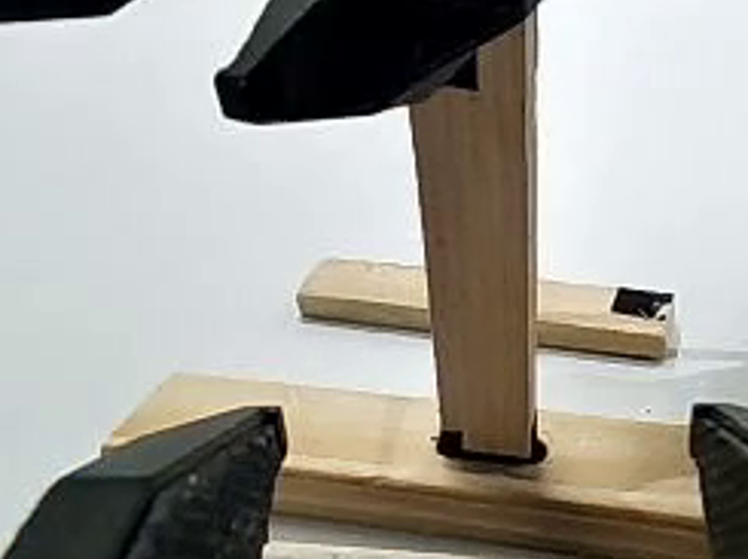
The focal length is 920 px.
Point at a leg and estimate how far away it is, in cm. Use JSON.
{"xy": [468, 132], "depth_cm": 18.7}
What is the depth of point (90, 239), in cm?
38.4
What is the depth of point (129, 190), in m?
0.41
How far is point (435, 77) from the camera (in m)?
0.12
